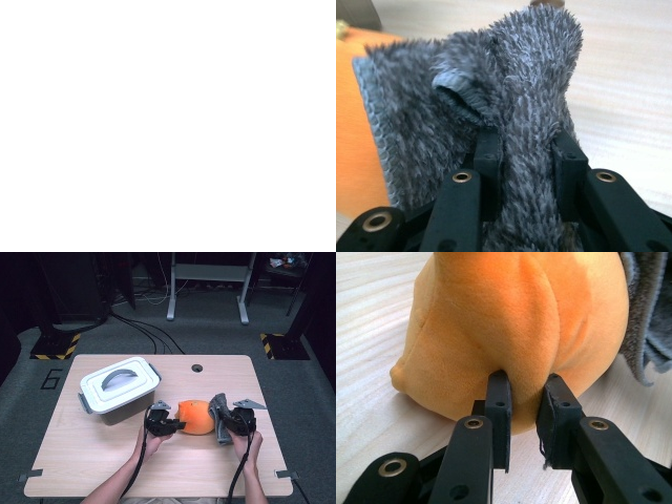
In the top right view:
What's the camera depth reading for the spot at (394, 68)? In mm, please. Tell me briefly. It's roughly 88 mm from the lens.
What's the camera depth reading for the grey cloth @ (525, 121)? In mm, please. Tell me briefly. It's roughly 83 mm from the lens.
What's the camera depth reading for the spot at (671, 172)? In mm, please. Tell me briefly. It's roughly 175 mm from the lens.
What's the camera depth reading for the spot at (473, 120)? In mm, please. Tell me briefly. It's roughly 95 mm from the lens.
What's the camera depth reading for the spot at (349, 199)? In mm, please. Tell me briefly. It's roughly 111 mm from the lens.
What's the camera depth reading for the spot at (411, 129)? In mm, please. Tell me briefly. It's roughly 91 mm from the lens.
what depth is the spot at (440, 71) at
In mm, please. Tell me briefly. 89 mm.
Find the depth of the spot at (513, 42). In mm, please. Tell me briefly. The camera is 95 mm from the spot at (513, 42).
